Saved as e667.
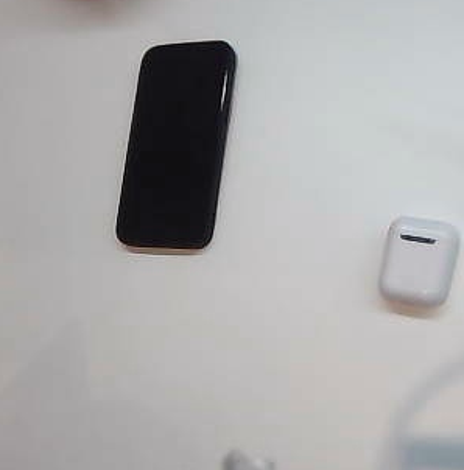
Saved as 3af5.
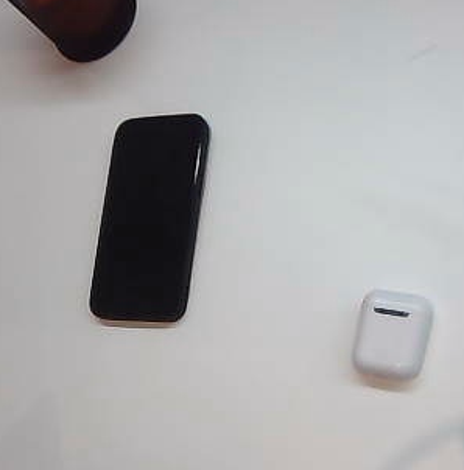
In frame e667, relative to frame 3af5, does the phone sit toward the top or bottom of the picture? Top
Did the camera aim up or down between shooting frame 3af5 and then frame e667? Down
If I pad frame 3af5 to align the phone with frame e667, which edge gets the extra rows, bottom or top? Bottom
